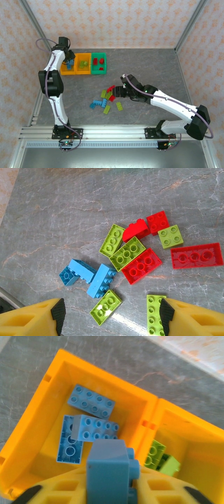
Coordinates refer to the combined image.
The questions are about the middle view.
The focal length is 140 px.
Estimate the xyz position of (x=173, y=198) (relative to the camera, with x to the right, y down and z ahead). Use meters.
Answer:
(0.111, -0.096, 0.255)

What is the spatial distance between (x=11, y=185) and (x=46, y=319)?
0.69 m

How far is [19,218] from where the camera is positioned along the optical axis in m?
0.46

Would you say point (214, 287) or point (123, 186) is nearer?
point (214, 287)

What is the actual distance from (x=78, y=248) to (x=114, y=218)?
0.353 ft

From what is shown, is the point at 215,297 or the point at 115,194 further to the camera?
the point at 115,194

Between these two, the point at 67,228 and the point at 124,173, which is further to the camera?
the point at 67,228

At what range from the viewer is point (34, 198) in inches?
17.27

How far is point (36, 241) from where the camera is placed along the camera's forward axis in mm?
400

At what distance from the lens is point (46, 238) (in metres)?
0.39

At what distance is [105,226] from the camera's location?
308mm

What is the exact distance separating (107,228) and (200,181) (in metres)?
0.19

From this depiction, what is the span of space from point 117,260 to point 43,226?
0.854 ft

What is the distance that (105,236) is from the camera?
0.30m

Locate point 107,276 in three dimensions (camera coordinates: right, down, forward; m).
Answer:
(-0.008, 0.044, 0.262)

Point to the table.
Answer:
(48, 208)

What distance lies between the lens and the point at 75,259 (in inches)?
13.02

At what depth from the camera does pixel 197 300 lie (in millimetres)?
216
